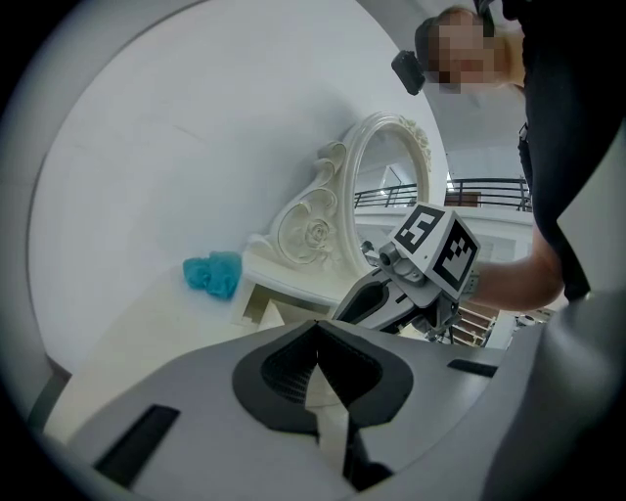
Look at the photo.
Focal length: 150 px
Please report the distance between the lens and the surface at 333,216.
Maybe 34.9 cm.

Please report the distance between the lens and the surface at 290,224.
Maybe 29.9 cm.

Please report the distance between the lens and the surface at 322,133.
Maybe 34.0 cm.

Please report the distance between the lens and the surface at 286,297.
Maybe 20.6 cm.

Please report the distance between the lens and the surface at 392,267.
Maybe 16.5 cm.

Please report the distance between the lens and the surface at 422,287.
Maybe 12.6 cm.

